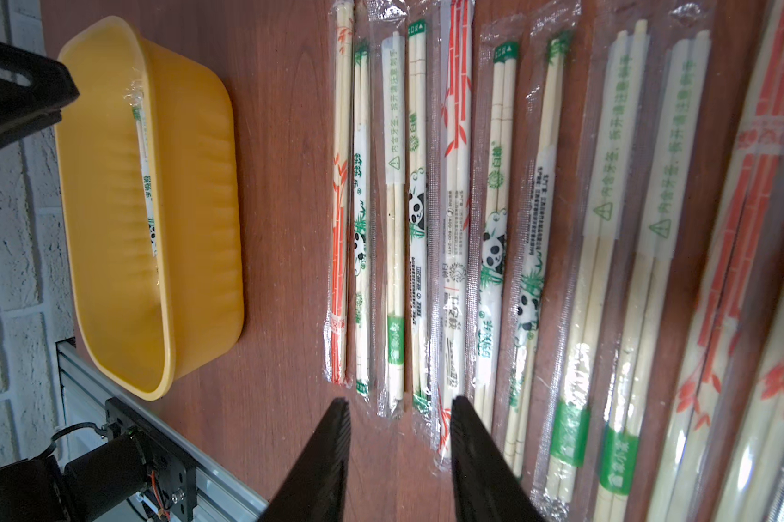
Prompt: How far must the jaws travel forward to reach the level of the shallow yellow tray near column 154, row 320 (m)?
Response: roughly 0.175 m

Prompt: Tell me which way, left or right, the TCP should go for the shallow yellow tray.
Response: left

